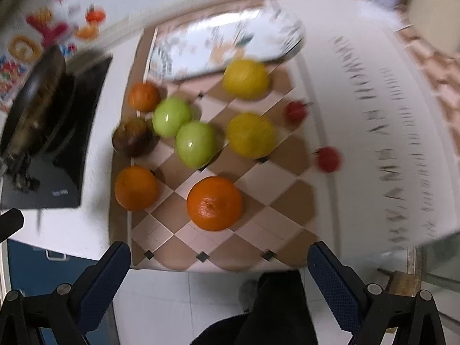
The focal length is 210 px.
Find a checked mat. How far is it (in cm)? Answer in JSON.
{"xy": [220, 241], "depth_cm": 26.3}
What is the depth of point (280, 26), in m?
0.302
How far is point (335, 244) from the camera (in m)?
0.221
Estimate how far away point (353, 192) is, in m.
0.228
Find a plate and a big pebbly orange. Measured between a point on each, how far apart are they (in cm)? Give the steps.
Plate: pixel (220, 36), depth ≈ 34.6 cm
Big pebbly orange: pixel (215, 203), depth ≈ 23.3 cm
Difference in the image plane ≈ 30.3 cm
Depth difference = 34.6 - 23.3 = 11.3 cm
Straight-line distance = √(difference in the image plane² + depth difference²) = √(30.3² + 11.3²) = 32.3 cm
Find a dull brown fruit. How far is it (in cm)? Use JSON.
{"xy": [132, 136], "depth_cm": 28.3}
